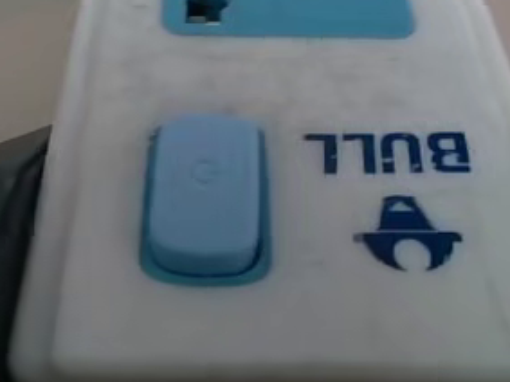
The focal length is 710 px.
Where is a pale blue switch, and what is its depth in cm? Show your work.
Location: (208, 197)
Endpoints: (204, 116), (204, 283)
Span in the image = 283 - 116 = 167 px
Actual span: about 1.7 cm
Depth = focal length * actual span / span in the image = 710 * 1.7 / 167 = 7.2 cm
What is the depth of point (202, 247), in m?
0.064
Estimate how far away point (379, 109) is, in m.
0.077
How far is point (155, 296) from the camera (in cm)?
6.4
